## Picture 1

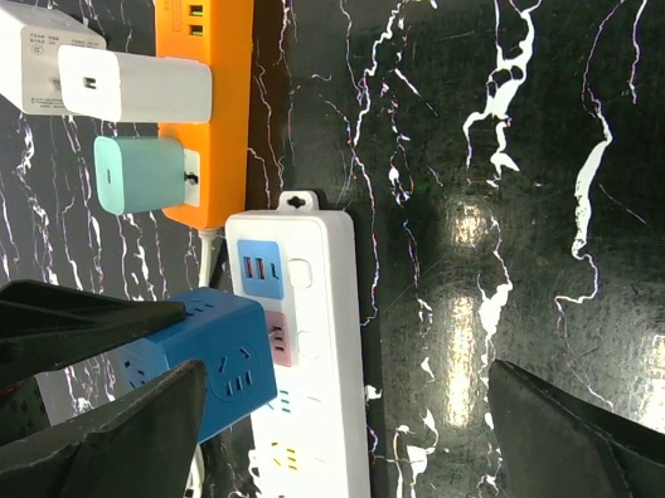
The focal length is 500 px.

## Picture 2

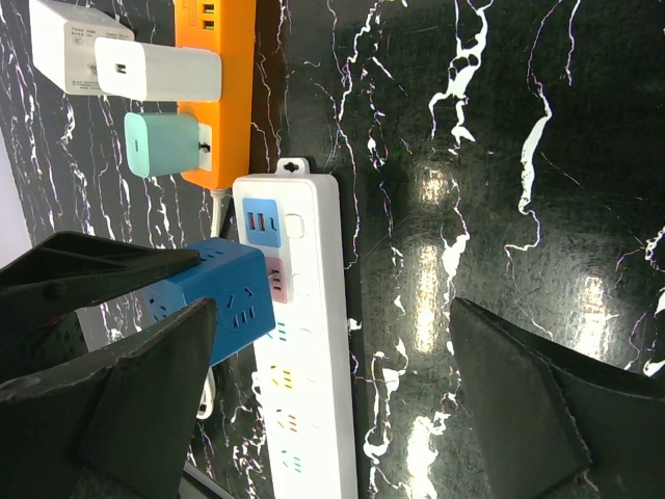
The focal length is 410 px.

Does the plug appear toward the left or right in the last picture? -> left
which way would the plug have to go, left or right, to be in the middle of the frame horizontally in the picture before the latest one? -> right
